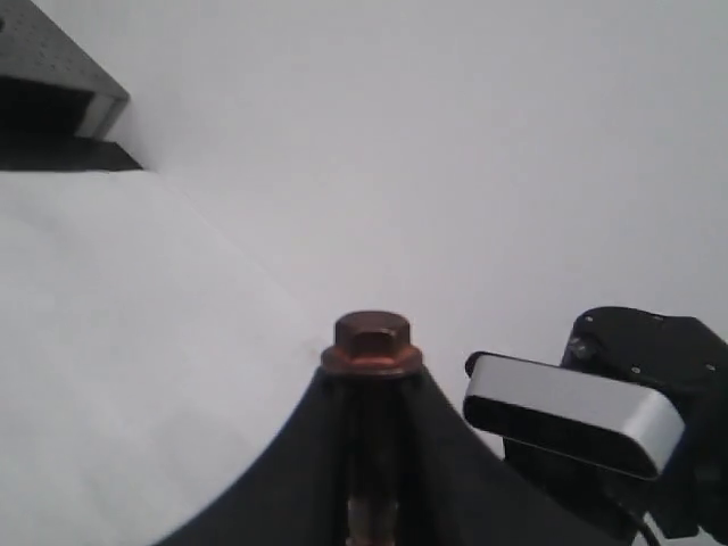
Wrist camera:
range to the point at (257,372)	55.0 cm
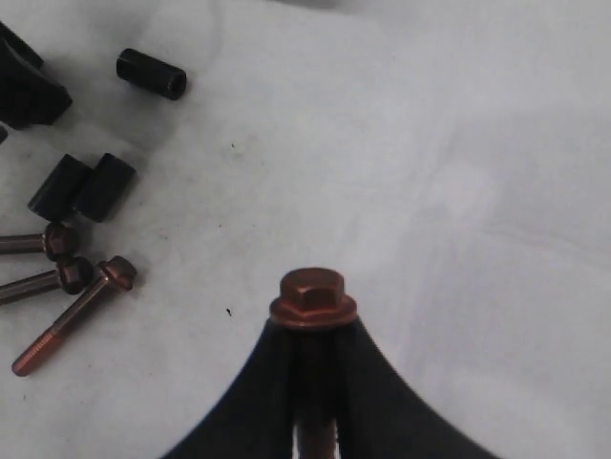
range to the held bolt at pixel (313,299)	9.8 cm
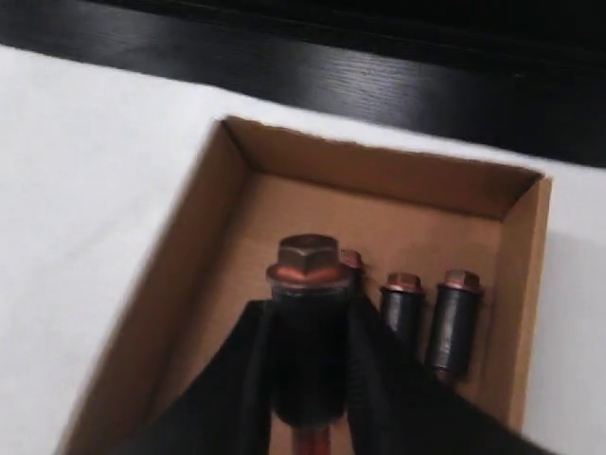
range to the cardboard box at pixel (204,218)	23.6 cm
